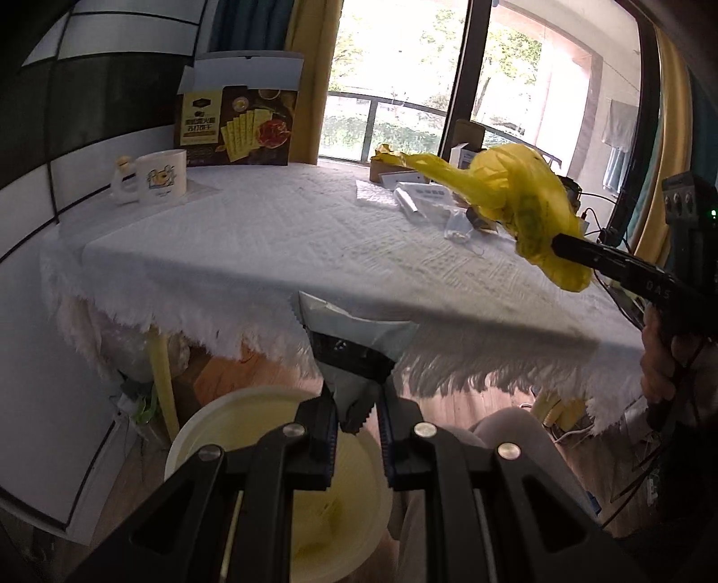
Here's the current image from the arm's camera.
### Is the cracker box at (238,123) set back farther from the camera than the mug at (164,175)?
Yes

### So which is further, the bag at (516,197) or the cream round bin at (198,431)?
cream round bin

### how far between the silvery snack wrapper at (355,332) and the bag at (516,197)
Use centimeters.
16.2

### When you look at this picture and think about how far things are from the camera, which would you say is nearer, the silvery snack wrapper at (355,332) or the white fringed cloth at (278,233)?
silvery snack wrapper

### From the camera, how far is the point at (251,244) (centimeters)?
28.4

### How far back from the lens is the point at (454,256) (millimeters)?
343

